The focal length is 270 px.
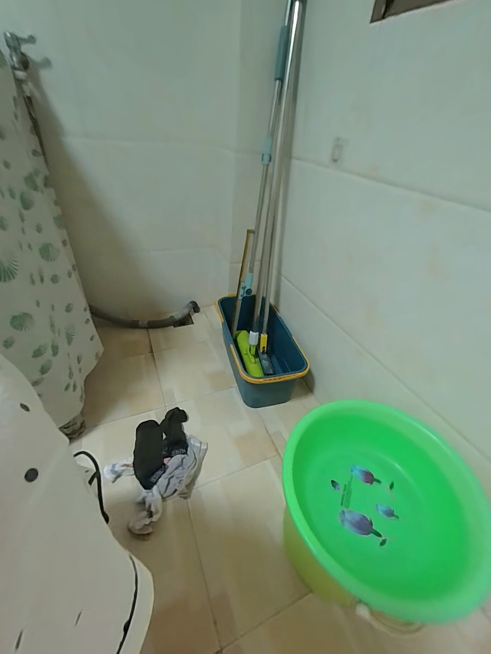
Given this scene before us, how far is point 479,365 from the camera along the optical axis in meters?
0.563

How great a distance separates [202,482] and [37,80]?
4.192 ft

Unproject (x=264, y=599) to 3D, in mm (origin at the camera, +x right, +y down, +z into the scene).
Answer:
(42, 595, 584)

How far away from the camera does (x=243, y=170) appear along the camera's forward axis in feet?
3.286

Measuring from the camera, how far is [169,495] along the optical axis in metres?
0.723

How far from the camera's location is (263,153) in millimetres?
882

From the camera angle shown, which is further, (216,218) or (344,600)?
(216,218)

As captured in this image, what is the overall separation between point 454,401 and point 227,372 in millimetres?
723

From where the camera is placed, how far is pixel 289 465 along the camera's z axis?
1.615 ft

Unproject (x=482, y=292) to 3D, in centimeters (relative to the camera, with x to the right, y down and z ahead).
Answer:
(44.5, -6.5, 50.2)

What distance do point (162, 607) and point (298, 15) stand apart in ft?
4.913

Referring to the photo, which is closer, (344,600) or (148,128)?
(344,600)

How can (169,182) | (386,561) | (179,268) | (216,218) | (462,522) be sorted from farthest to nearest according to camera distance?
(179,268)
(216,218)
(169,182)
(462,522)
(386,561)

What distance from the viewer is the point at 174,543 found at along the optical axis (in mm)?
653

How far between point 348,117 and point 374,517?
1.016 metres

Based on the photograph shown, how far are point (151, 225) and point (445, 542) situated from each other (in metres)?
1.441

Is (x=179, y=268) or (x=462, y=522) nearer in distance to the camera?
(x=462, y=522)

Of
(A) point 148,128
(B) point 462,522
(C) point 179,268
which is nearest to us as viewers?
(B) point 462,522

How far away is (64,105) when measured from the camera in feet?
3.100

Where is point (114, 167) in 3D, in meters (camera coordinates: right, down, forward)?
(-0.516, -0.632, 1.055)

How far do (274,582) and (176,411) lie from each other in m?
0.511

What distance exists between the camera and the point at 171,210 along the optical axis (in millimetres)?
1241

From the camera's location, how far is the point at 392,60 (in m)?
0.589
